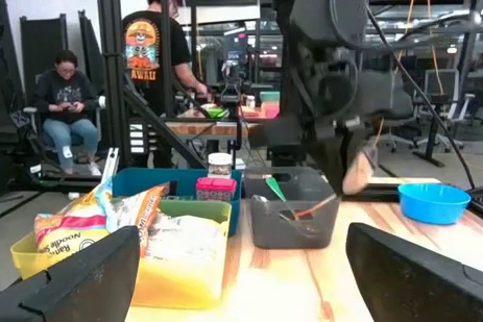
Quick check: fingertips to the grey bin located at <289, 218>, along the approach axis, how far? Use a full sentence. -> Ignoring sideways offset, the grey bin located at <289, 218> is ahead of the fingertips along the gripper's axis by 0.345 m.
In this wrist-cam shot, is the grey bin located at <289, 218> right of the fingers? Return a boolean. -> true
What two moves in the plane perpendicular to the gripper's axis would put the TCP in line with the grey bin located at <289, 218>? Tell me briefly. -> It's 0.090 m right and 0.159 m down.
